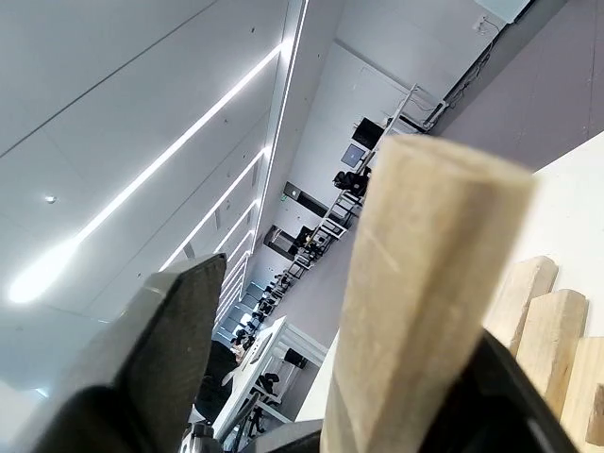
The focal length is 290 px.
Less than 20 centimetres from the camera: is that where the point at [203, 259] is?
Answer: yes
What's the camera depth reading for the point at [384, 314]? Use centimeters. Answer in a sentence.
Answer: In this image, the depth of the point at [384, 314] is roughly 6.3 centimetres.
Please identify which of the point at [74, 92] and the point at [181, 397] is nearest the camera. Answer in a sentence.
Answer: Of the point at [74, 92] and the point at [181, 397], the lower depth value goes to the point at [181, 397].
